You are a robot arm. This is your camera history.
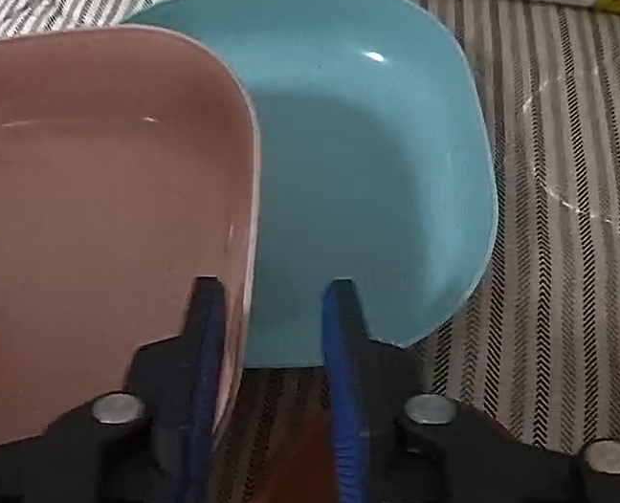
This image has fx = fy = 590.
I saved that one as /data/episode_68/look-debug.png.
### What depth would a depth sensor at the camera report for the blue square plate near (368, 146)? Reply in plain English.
Depth: 203 millimetres.

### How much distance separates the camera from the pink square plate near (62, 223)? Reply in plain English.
Close to 161 millimetres.

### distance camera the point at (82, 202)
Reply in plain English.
It's 162 millimetres away.

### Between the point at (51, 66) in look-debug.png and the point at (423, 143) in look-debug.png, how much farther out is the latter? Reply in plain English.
I'd say 36 millimetres.

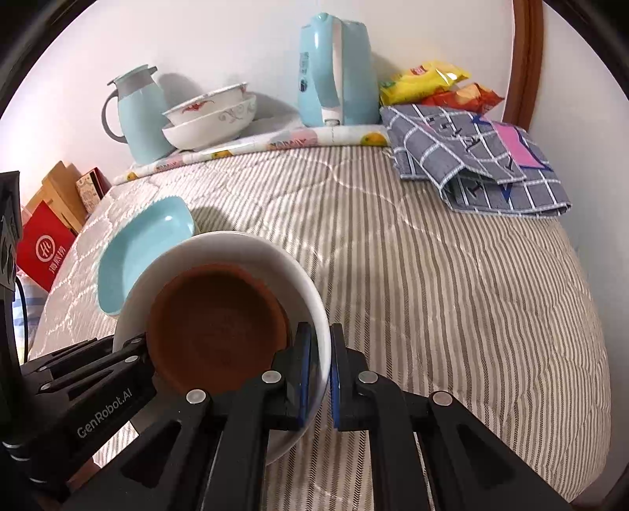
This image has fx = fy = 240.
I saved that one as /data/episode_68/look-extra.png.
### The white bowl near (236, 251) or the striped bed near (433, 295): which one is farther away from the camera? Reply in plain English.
The striped bed is further.

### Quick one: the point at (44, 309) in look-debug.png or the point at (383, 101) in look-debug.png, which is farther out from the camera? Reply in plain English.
The point at (383, 101) in look-debug.png, by depth.

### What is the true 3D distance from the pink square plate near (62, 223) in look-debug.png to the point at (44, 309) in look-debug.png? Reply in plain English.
Straight line: 26 millimetres.

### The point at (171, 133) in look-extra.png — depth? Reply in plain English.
318 millimetres or so.

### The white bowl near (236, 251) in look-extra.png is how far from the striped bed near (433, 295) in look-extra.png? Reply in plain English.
About 158 millimetres, straight-line.

